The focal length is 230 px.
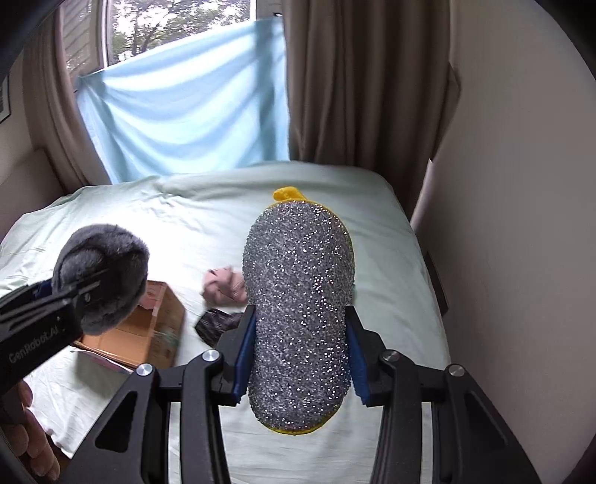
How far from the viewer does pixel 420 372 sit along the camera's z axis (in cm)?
6.7

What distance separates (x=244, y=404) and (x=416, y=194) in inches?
33.65

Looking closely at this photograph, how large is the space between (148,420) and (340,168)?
73.5 cm

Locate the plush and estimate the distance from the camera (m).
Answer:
(127, 268), 0.138 m

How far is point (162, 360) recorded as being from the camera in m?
0.310

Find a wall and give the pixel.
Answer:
(522, 186)

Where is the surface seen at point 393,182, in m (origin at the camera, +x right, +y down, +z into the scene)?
(0.371, -0.282, 0.813)

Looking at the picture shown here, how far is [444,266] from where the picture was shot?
62.0 cm

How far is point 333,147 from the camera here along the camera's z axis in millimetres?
720

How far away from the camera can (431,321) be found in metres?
0.376

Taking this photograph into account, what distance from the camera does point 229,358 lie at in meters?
0.075

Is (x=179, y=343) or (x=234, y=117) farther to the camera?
(x=234, y=117)

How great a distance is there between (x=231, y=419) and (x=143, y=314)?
11.47 inches

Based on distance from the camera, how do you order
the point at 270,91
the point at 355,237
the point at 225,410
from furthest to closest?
the point at 270,91 → the point at 355,237 → the point at 225,410

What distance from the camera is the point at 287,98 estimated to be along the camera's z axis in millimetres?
618

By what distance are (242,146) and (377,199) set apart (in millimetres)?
659

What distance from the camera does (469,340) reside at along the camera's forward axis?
45.2 cm

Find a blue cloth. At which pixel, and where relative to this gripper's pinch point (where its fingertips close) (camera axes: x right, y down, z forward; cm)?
(186, 104), offset (-49.3, -69.5, 63.2)

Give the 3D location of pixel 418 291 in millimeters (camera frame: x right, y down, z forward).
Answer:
(250, 78, 427)

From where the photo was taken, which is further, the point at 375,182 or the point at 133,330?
the point at 375,182
